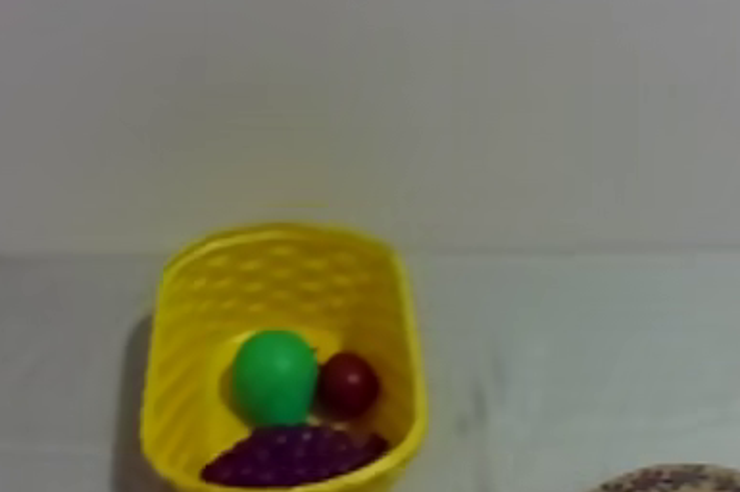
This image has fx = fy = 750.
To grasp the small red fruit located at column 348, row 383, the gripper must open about 5.0 cm.
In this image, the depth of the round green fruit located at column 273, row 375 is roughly 55.5 cm.
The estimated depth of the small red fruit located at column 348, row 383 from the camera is 57.9 cm.
